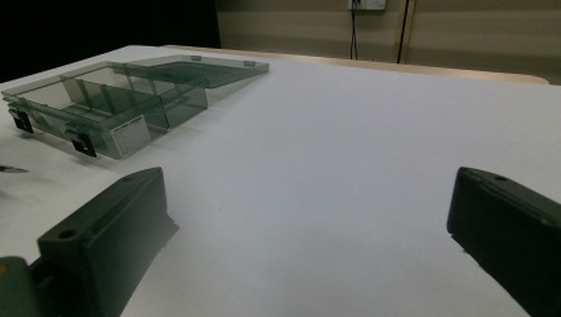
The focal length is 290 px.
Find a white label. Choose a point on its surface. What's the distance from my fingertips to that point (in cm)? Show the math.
Where the fingertips would meet: pixel (302, 174), depth: about 11.2 cm
White label: pixel (131, 134), depth: about 26.5 cm
Ahead = object depth - fingertip depth = 26.5 - 11.2 = 15.3 cm
Right of the fingertips: about -14.6 cm
Down from the fingertips: about -2.9 cm
Total distance = sqrt(ahead^2 + right^2 + down^2) = sqrt(15.3^2 + (-14.6)^2 + (-2.9)^2) = 21.3 cm
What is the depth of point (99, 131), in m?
0.25
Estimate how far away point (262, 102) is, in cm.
35.1
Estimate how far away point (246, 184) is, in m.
0.23
